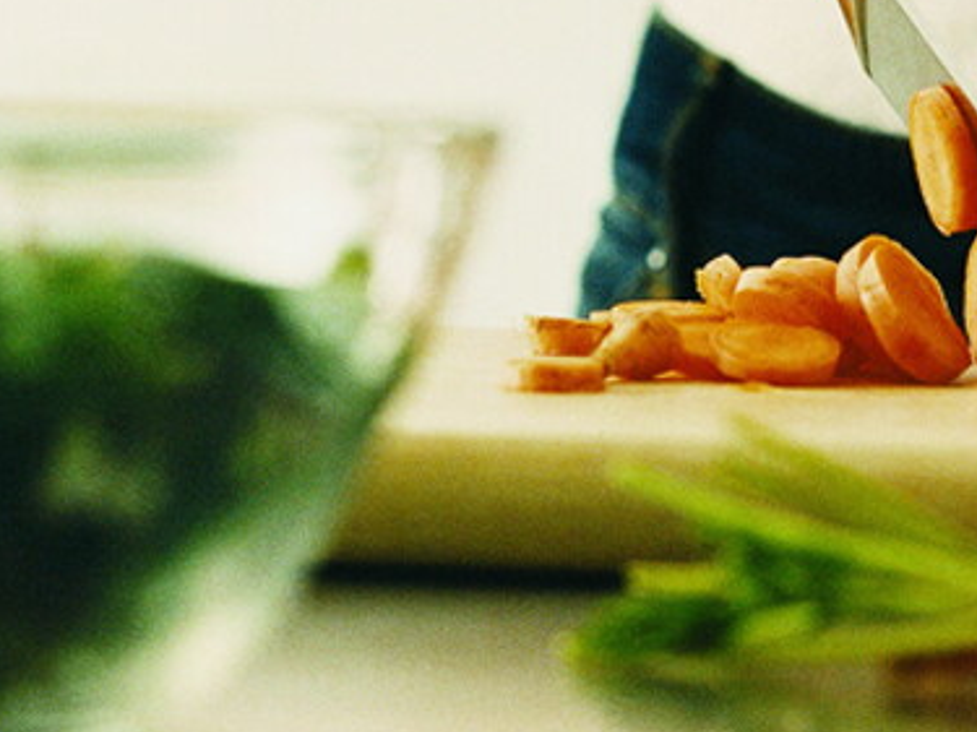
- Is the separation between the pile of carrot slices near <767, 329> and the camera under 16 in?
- No
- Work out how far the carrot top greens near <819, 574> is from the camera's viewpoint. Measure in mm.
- Somewhere near 572 mm.
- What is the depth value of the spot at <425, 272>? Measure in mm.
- The depth is 570 mm.
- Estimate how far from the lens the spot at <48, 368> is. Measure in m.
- The camera is 0.530 m from the spot at <48, 368>.
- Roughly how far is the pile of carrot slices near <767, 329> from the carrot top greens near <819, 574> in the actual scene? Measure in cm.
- I'd say 36.4 cm.
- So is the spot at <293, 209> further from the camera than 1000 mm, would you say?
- No
